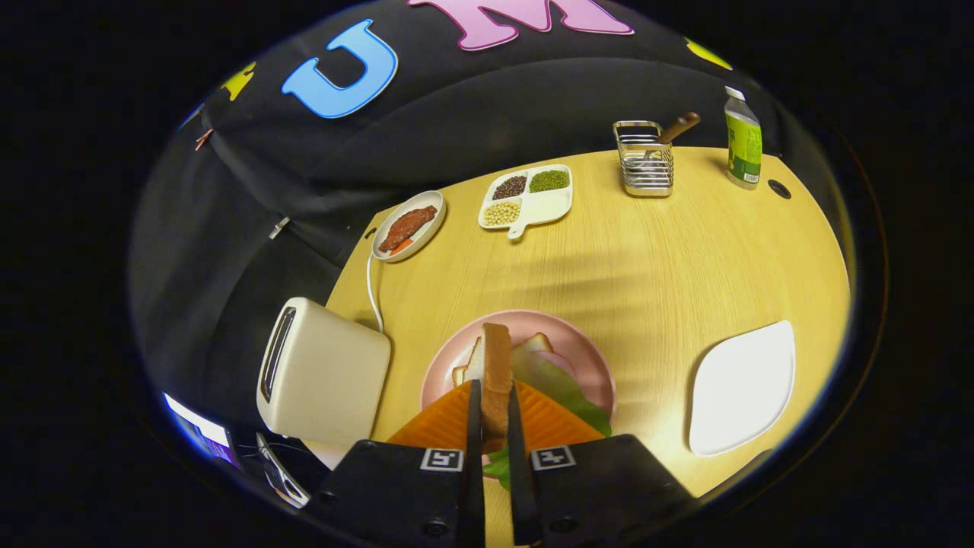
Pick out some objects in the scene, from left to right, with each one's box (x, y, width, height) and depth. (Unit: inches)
1. white toaster: [256, 298, 134, 149]; 9.3 in
2. white divided dish: [371, 190, 75, 73]; 21.4 in
3. cooked meat: [379, 206, 59, 46]; 20.3 in
4. pink plate: [420, 310, 196, 109]; 8.1 in
5. white divided dish: [478, 164, 96, 76]; 14.6 in
6. green lettuce leaf: [483, 352, 129, 139]; 8.5 in
7. metal wire rack: [613, 120, 60, 76]; 10.4 in

